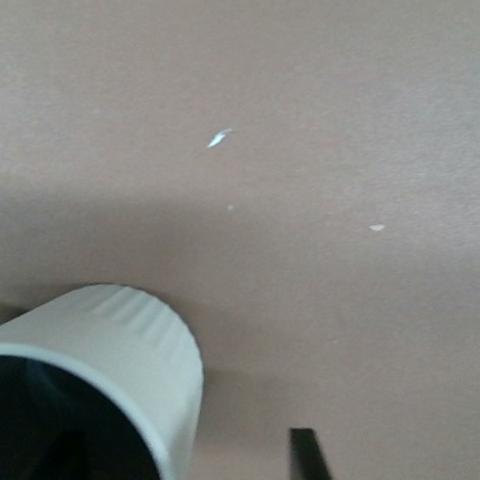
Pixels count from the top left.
Relative to the jaws and in their own frame, the cup at (123, 339) is 0.02 m to the left, 0.04 m up and 0.00 m back.
